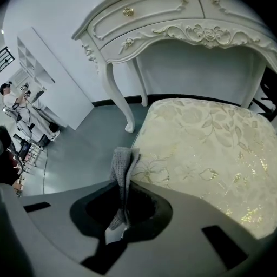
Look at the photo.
Which has the larger distance to the camera, the cloth located at [122, 165] or point [90, 72]?
1: point [90, 72] 2: the cloth located at [122, 165]
Answer:
1
I'd like the distance from the camera to point [136, 109].
1: 0.232 meters 2: 0.917 meters 3: 0.367 meters 4: 0.580 meters
Answer:
2
Tell me whether point [104, 97] is closer to the camera than point [192, 123].
1: Yes 2: No
Answer:
2
